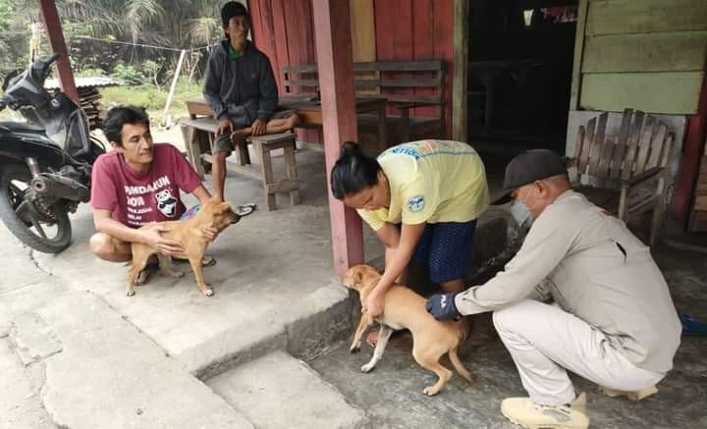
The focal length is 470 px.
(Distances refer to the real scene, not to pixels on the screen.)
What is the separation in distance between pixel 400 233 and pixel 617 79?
9.40ft

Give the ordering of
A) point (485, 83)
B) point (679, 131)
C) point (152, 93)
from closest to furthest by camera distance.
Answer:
point (679, 131), point (485, 83), point (152, 93)

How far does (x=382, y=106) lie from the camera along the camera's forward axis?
192 inches

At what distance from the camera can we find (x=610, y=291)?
79.5 inches

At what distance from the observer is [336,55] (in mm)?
2635

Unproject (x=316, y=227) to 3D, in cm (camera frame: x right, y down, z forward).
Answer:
(-33, 11, 422)

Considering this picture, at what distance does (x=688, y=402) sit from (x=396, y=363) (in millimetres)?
1558

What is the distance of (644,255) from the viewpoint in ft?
6.72

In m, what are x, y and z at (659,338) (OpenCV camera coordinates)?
(1.27, 0.51, 1.96)

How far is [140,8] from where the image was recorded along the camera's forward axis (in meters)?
18.4

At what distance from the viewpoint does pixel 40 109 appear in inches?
176

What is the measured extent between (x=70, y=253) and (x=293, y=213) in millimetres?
1929

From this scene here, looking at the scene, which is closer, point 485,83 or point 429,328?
point 429,328

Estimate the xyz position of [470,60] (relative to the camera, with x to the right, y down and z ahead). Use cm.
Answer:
(241, -317, 972)

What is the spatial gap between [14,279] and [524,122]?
806 cm

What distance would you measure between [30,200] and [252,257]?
6.06 feet

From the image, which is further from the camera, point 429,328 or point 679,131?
point 679,131

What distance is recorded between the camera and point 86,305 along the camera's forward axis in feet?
10.0

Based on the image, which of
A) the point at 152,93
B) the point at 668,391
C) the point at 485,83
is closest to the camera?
the point at 668,391

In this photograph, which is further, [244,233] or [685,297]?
[244,233]

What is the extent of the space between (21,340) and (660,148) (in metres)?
4.80

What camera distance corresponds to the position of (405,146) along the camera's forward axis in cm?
270

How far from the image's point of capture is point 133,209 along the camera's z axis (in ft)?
10.8
